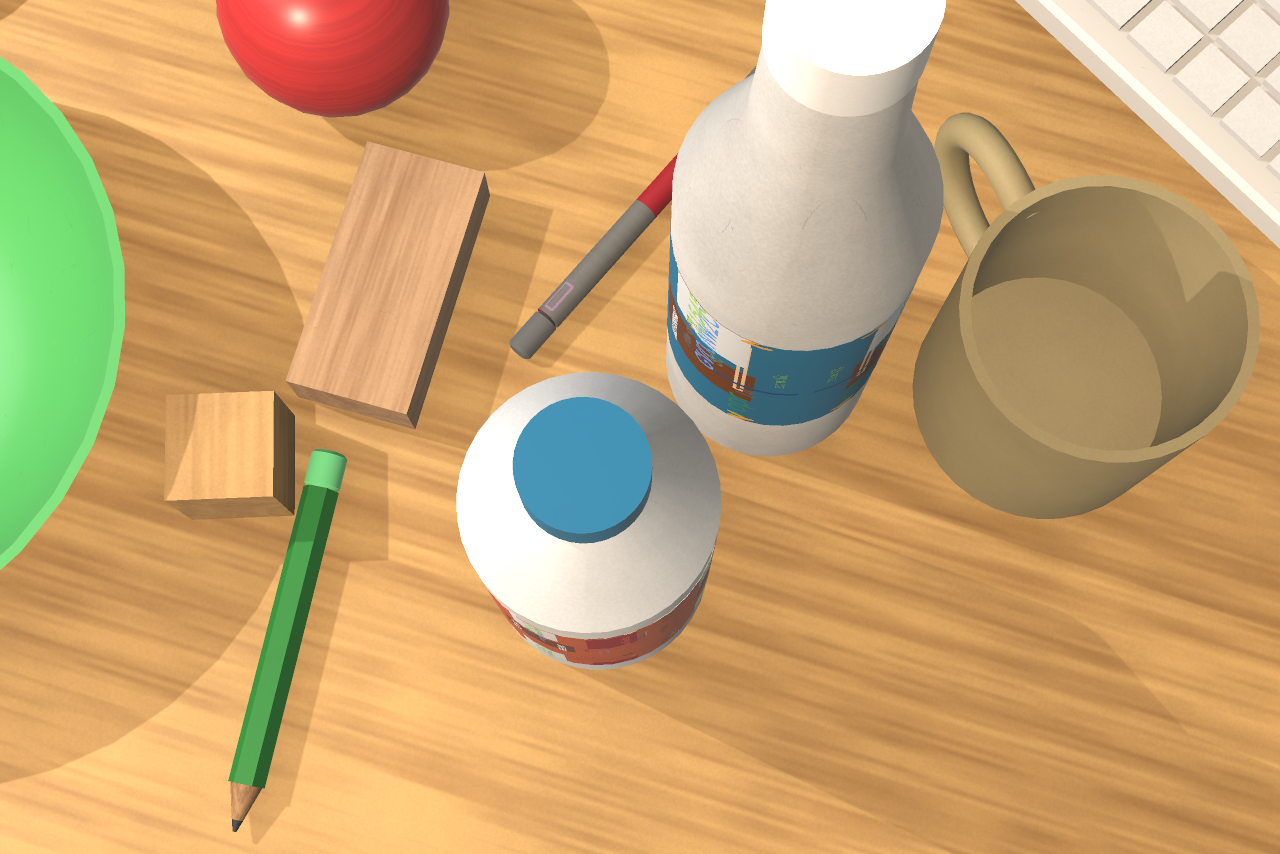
<question>Determine the distance from the pencil seen at (285, 631) to the block seen at (389, 285). Answer in inches.</question>
<answer>4.1 inches</answer>
<question>how far is it the mug seen at (1076, 333) to the bottle seen at (801, 223)
Answer in inches.</question>
<answer>7.6 inches</answer>
<question>In terms of distance from the camera, does the bottle seen at (801, 223) exceed the pencil seen at (285, 631)? Answer yes or no.</question>
<answer>no</answer>
<question>What is the distance between the camera and the mug seen at (1076, 333) in inches?</question>
<answer>20.2 inches</answer>
<question>how far away is the block seen at (389, 285) from the camera in this shot
Answer in inches.</question>
<answer>19.8 inches</answer>
<question>Tell me how far into the scene the spot at pixel (1168, 182) sits, measured from the camera. Answer in inches.</question>
<answer>20.8 inches</answer>
<question>For this photo, is the spot at pixel (585, 526) or the spot at pixel (390, 411) closer to the camera?</question>
<answer>the spot at pixel (585, 526)</answer>
<question>What is the depth value of the spot at pixel (1077, 416) in inches?</question>
<answer>20.0 inches</answer>
